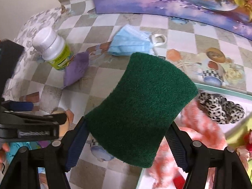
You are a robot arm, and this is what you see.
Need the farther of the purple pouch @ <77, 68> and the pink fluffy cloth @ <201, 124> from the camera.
purple pouch
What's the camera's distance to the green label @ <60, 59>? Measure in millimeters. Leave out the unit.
224
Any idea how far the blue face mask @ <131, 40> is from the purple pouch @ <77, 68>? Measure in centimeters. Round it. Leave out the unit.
12
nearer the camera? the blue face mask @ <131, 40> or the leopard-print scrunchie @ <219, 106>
leopard-print scrunchie
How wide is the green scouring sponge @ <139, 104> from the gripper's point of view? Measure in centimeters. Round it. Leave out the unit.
6
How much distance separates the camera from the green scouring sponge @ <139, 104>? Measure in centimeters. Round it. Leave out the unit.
10
